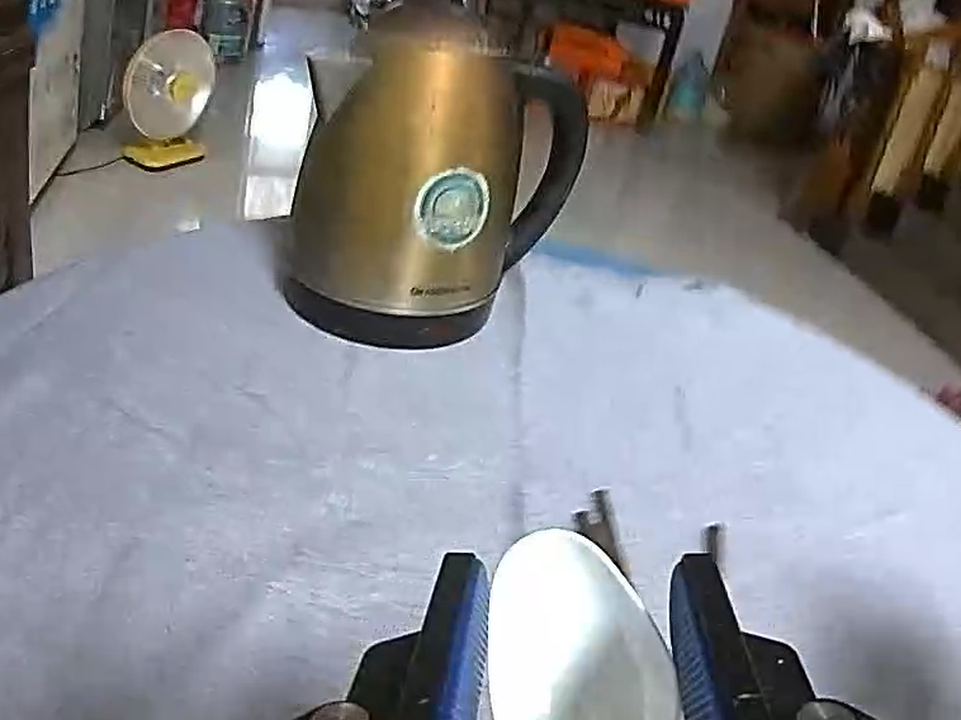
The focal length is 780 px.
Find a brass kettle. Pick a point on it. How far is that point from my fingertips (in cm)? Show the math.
Where the fingertips would meet: at (566, 580), depth ≈ 13.1 cm
Brass kettle: at (405, 231), depth ≈ 46.7 cm
Ahead = object depth - fingertip depth = 46.7 - 13.1 = 33.6 cm
Right of the fingertips ≈ -10.0 cm
Down from the fingertips ≈ -12.5 cm
Distance = √(ahead² + right² + down²) = √(33.6² + (-10.0)² + (-12.5)²) = 37.2 cm
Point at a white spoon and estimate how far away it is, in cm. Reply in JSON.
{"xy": [581, 677], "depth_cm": 14.0}
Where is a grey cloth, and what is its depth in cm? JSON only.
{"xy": [129, 511], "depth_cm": 32.1}
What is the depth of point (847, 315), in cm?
255.4
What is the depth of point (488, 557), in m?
0.365
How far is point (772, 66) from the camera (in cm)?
447.6
